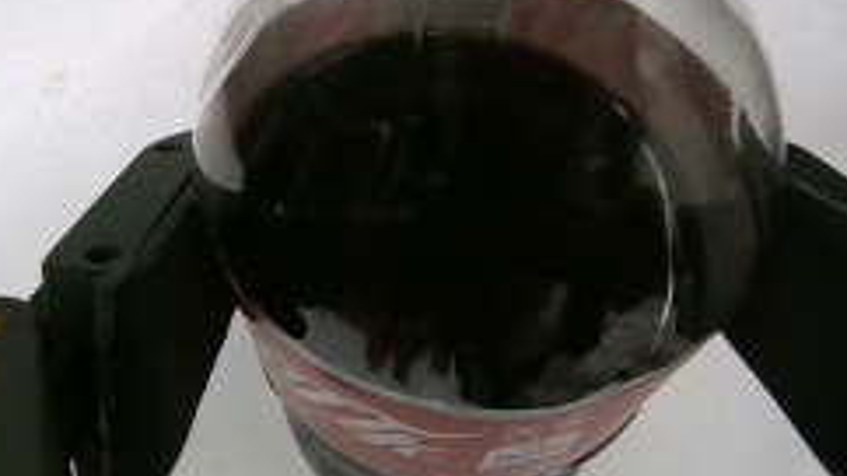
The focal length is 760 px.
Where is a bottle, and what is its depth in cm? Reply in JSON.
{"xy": [488, 141], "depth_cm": 6.9}
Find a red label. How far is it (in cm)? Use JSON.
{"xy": [442, 449], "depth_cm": 8.7}
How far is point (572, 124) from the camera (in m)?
0.070
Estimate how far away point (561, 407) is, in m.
0.077
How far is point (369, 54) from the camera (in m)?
0.071
